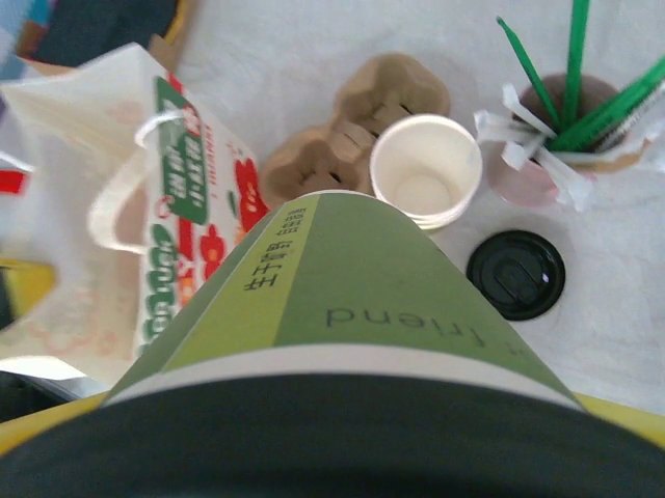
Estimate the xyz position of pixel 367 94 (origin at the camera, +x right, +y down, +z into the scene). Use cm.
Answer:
(4.3, -16.7, 43.8)

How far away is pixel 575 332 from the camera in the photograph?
0.416 m

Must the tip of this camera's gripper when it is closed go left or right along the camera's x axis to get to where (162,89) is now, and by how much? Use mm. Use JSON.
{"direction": "left", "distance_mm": 111}

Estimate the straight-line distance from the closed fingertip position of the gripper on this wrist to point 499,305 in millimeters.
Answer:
361

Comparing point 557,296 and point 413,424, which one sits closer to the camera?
point 413,424

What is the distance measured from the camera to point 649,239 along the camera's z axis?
41.7cm

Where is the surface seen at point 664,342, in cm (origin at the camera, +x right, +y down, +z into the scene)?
(33.2, 9.1, 39.9)

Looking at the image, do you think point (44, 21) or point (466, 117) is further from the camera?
point (44, 21)

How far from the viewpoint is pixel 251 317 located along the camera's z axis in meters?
0.065

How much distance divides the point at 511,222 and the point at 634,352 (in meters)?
0.174

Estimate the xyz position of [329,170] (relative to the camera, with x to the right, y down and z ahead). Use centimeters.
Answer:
(0.2, -8.9, 45.5)

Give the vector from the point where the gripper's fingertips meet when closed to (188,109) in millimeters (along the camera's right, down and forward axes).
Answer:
(-104, -139, 205)

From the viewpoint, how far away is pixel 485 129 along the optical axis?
11.22 inches

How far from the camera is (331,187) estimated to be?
0.453 metres

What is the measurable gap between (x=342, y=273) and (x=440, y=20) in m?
0.532

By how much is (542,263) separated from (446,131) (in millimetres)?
172

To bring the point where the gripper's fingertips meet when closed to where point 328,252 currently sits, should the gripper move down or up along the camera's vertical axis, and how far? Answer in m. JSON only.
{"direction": "up", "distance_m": 0.035}

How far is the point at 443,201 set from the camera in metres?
0.425

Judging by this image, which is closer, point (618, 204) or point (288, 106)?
point (618, 204)

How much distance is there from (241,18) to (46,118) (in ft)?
1.220

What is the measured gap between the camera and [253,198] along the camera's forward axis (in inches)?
15.73

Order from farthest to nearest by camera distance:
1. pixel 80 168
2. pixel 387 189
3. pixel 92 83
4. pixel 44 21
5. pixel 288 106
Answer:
1. pixel 44 21
2. pixel 288 106
3. pixel 387 189
4. pixel 80 168
5. pixel 92 83

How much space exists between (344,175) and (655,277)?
33.3cm

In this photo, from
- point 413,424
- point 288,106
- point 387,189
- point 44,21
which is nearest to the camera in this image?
point 413,424

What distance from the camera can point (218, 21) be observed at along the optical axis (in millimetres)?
569

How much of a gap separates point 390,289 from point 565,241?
43.4 centimetres

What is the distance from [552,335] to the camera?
16.55 inches
